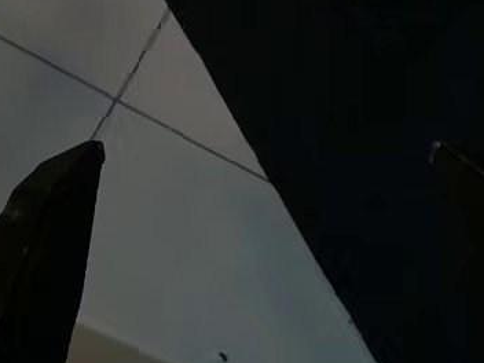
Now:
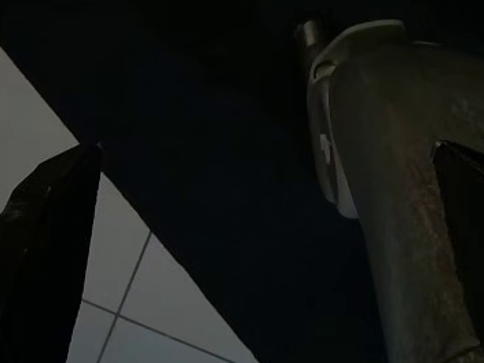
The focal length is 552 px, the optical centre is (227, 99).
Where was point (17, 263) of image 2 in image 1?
on the gripper
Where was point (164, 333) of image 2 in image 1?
[165, 125]
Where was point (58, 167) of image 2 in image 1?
on the gripper
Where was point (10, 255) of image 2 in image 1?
on the gripper
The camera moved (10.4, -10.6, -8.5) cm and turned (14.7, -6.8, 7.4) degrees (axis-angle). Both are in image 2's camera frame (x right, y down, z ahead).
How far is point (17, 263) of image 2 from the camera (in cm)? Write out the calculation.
Same point in image 1: it moves with the camera, so can't triangulate
Estimated depth ≈ 7.2 cm
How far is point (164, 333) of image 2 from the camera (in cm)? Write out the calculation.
Same point in image 1: (165, 125)
Lens distortion: small
Corrected for the turn = (165, 125) rotated by (-14.7, 6.8, -7.4) degrees = (243, 275)
Disparity in x = 243 − 164 = 79 px
Pixels from centre = 243 − 227 = 16 px
Depth = (focal length × move right − pixels from centre × move ahead) / disparity = (552 × 10.4 − 16 × (-8.5)) / 79 = (5740.8 − (-136)) / 79 = 5876.8 / 79 = 74.4 cm
